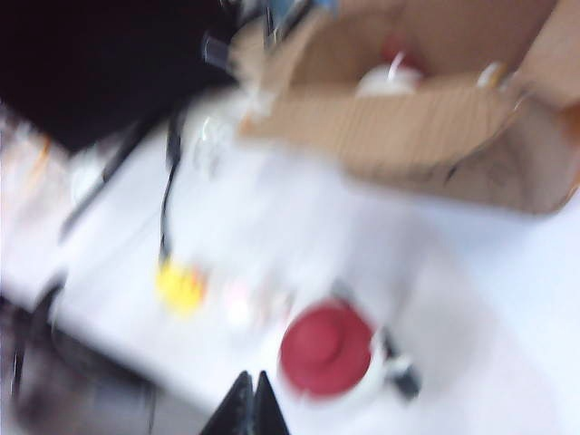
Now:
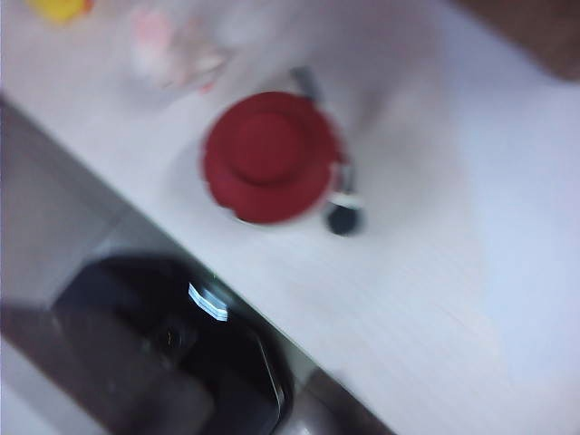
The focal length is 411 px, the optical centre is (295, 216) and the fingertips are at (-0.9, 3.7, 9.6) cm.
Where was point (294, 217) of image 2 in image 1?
[357, 384]
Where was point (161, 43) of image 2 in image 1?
[244, 299]
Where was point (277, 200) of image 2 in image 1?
[337, 372]
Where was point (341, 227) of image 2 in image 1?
[409, 392]
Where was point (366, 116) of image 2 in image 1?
[401, 303]
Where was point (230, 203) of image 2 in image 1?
[305, 385]
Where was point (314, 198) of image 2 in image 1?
[366, 366]
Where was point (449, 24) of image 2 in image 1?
[436, 215]
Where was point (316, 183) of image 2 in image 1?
[361, 351]
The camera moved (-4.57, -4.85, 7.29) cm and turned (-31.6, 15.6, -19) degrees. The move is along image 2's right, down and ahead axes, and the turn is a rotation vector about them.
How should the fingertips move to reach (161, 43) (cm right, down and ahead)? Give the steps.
Same point in image 1: (244, 299)
Lens distortion: small
Corrected for the turn = (244, 299) rotated by (31.6, -15.6, 19) degrees = (129, 18)
Disparity in x = 129 − 161 = -32 px
Pixels from centre = 129 − 295 = -166 px
Depth = (focal length × move right − pixels from centre × move ahead) ÷ disparity = (411 × (-4.57) − (-166) × 7.29) ÷ (-32) = (-1878.27 − (-1210.14)) ÷ (-32) = -668.13 ÷ (-32) = 20.9 cm
Right of the camera = (x − centre x) × depth ÷ focal length = (161 − 295) × 20.9 ÷ 411 = -6.8 cm
Down from the camera = (y − centre y) × depth ÷ focal length = (43 − 216) × 20.9 ÷ 411 = -8.8 cm
From the fingertips = (right, down, depth) − fingertips = (-6.8, -8.8, 20.9) − (-0.9, 3.7, 9.6) = (-5.9, -12.5, 11.3) cm
Between the fingers? no
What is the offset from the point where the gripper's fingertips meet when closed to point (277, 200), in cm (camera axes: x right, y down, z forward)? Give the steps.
Same point in image 1: (337, 372)
Lens distortion: small
Corrected for the turn = (337, 372) rotated by (31.6, -15.6, 19) degrees = (210, 127)
Disparity in y = 127 − 200 = -73 px
Pixels from centre = 127 − 216 = -89 px
Depth = (focal length × move down − pixels from centre × move ahead) ÷ disparity = (411 × (-4.85) − (-89) × 7.29) ÷ (-73) = (-1993.35 − (-648.81)) ÷ (-73) = -1344.54 ÷ (-73) = 18.4 cm
Right of the camera = (x − centre x) × depth ÷ focal length = (277 − 295) × 18.4 ÷ 411 = -0.8 cm
Down from the camera = (y − centre y) × depth ÷ focal length = (200 − 216) × 18.4 ÷ 411 = -0.7 cm
From the fingertips = (right, down, depth) − fingertips = (-0.8, -0.7, 18.4) − (-0.9, 3.7, 9.6) = (0.1, -4.4, 8.8) cm
Between the fingers? no
